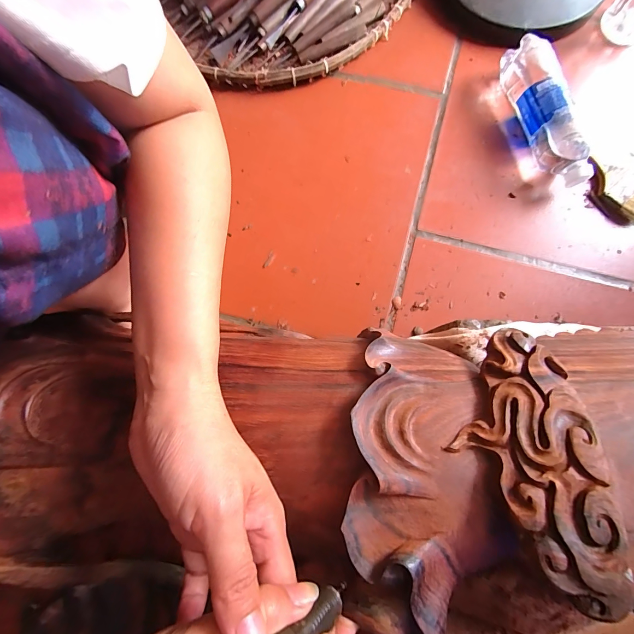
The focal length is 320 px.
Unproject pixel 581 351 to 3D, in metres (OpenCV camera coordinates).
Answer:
(0.192, 0.025, 0.233)

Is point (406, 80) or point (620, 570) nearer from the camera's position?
point (620, 570)

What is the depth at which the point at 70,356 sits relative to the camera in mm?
261

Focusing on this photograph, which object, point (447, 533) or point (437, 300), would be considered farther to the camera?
point (437, 300)

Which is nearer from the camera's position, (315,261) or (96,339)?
(96,339)

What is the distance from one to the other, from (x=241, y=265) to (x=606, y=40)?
65.7cm

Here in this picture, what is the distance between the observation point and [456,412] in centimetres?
21.0

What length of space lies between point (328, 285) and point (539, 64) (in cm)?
42.0

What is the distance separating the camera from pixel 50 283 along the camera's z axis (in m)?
0.163

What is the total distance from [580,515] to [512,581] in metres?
0.099

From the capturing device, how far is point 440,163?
1.547 feet

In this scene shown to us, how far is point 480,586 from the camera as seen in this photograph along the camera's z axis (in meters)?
0.233

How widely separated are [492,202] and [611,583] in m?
0.440

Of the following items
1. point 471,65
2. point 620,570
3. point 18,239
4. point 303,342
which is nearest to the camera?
point 18,239

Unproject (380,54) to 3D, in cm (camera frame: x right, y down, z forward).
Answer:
(10.1, -41.8, 51.2)

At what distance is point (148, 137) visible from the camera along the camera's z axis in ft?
0.655

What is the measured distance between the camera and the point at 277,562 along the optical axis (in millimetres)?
167

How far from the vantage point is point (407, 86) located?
494mm

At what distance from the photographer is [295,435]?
214 millimetres

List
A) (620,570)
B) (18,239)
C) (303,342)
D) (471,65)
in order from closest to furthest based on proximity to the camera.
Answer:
(18,239), (620,570), (303,342), (471,65)

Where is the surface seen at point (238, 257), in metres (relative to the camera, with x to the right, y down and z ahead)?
(-0.112, -0.085, 0.460)

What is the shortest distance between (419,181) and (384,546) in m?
0.448
